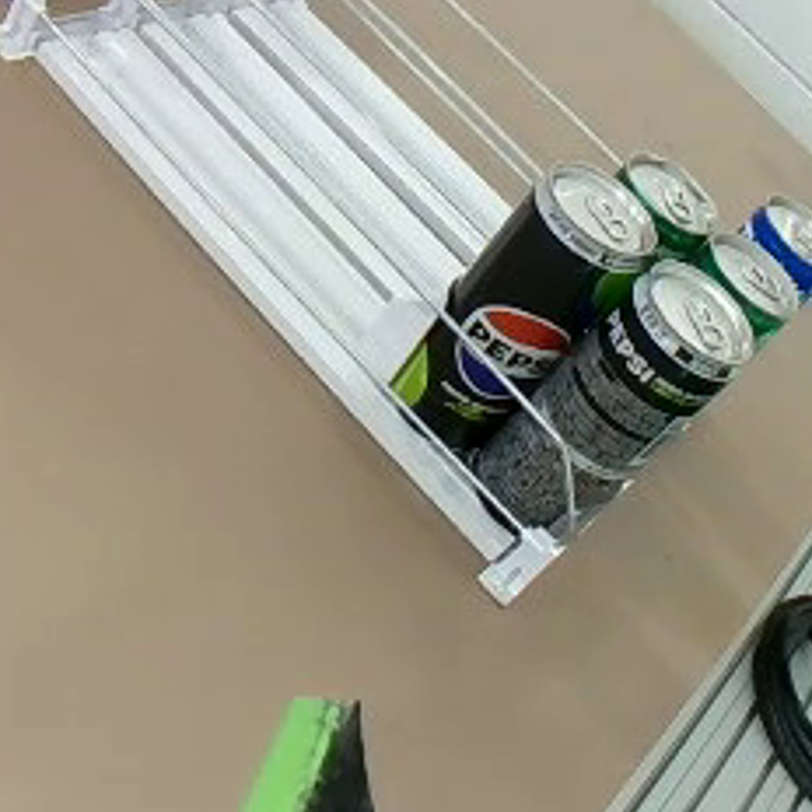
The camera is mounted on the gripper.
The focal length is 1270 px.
**Question:** How wide is the black can at (568,253), so I know how far to open the claw?
**Answer:** 5.2 centimetres

**Question:** Need to know how long the black can at (568,253) is before moving on.
**Answer:** 13.4 centimetres

**Question:** Can you tell how far the black can at (568,253) is from the camera?
**Answer:** 49.8 centimetres

